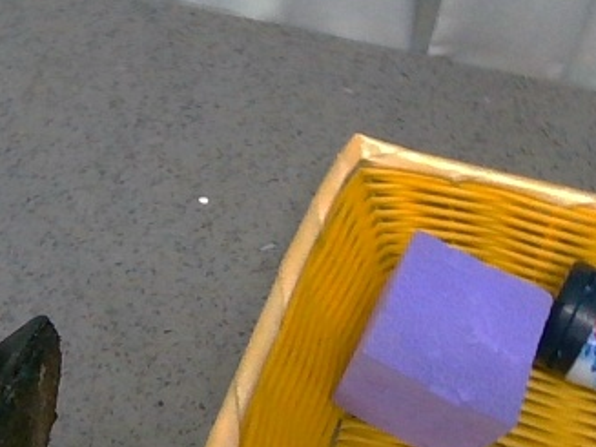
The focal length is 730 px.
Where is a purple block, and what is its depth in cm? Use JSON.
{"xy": [440, 367], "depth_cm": 25.2}
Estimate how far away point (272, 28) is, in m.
0.466
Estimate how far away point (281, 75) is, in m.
0.441
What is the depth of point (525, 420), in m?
0.310
